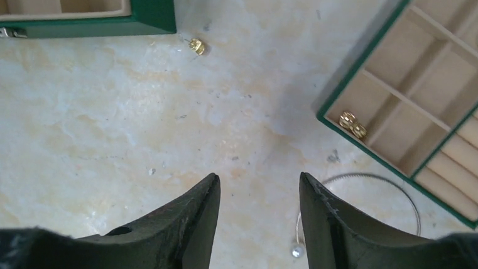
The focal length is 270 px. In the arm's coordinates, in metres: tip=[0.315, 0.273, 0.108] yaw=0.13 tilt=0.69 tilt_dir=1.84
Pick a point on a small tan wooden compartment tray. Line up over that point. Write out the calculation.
Small tan wooden compartment tray: pixel (433, 88)
Where the gripper would land: (272, 144)
Offset right in the picture ≈ 0.126 m
Offset up in the picture ≈ 0.049 m
Picture right, in the arm's axes = (cos(yaw), sin(yaw)) = (cos(0.13), sin(0.13)) = (0.992, 0.130)
Picture up, in the arm's axes = (-sin(yaw), cos(yaw)) = (-0.130, 0.992)
Move = offset right * picture right + offset up * picture up = 0.126 * (0.992, 0.130) + 0.049 * (-0.130, 0.992) = (0.119, 0.065) m
Target = tip + move = (0.315, 0.273) + (0.119, 0.065) = (0.434, 0.338) m
Length of the move = sqrt(0.119^2 + 0.065^2) = 0.136 m
Lined up already (within 0.02 m)? 0.136 >= 0.02, so no
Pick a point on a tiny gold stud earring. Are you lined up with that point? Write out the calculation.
Tiny gold stud earring: pixel (348, 122)
Where the gripper would land: (272, 144)
Offset right in the picture ≈ 0.062 m
Offset up in the picture ≈ 0.021 m
Picture right, in the arm's axes = (cos(yaw), sin(yaw)) = (cos(0.13), sin(0.13)) = (0.992, 0.130)
Picture up, in the arm's axes = (-sin(yaw), cos(yaw)) = (-0.130, 0.992)
Move = offset right * picture right + offset up * picture up = 0.062 * (0.992, 0.130) + 0.021 * (-0.130, 0.992) = (0.059, 0.029) m
Target = tip + move = (0.315, 0.273) + (0.059, 0.029) = (0.374, 0.302) m
Length of the move = sqrt(0.059^2 + 0.029^2) = 0.066 m
Lined up (within 0.02 m)? 0.066 >= 0.02, so no
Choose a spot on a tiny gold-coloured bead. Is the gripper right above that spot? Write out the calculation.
Tiny gold-coloured bead: pixel (196, 44)
Where the gripper would land: (272, 144)
Offset right in the picture ≈ -0.066 m
Offset up in the picture ≈ 0.084 m
Picture right, in the arm's axes = (cos(yaw), sin(yaw)) = (cos(0.13), sin(0.13)) = (0.992, 0.130)
Picture up, in the arm's axes = (-sin(yaw), cos(yaw)) = (-0.130, 0.992)
Move = offset right * picture right + offset up * picture up = -0.066 * (0.992, 0.130) + 0.084 * (-0.130, 0.992) = (-0.076, 0.075) m
Target = tip + move = (0.315, 0.273) + (-0.076, 0.075) = (0.239, 0.348) m
Length of the move = sqrt((-0.076)^2 + 0.075^2) = 0.107 m
Lined up (within 0.02 m)? 0.107 >= 0.02, so no
